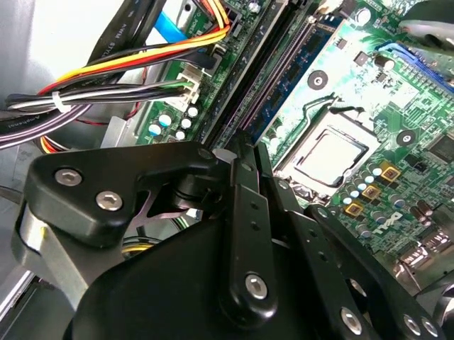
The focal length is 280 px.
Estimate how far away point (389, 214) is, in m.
0.219
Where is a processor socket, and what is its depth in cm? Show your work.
Location: (336, 144)
Endpoints: (305, 186), (355, 121)
Apparent size = sqrt((355 - 305)**2 + (186 - 121)**2) = 82 px
Real size ~ 5.5 cm
Distance = focal length * real size / apparent size = 280 * 5.5 / 82 = 18.8 cm
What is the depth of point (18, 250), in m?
0.079
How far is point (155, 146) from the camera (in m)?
0.103
